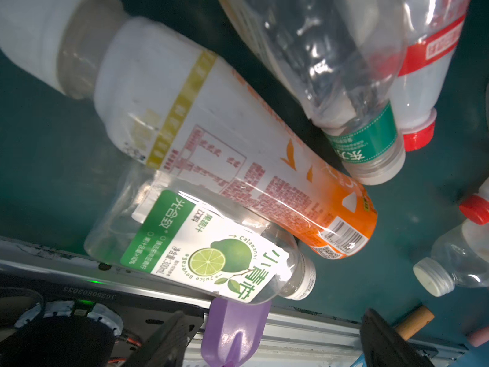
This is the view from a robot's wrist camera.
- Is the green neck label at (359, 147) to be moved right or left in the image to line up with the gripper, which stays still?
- left
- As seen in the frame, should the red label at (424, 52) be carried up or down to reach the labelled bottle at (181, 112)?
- down
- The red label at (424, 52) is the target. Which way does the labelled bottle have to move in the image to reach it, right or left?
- right
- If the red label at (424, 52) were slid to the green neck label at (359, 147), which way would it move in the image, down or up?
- down
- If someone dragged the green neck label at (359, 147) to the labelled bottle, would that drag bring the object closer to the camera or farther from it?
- closer
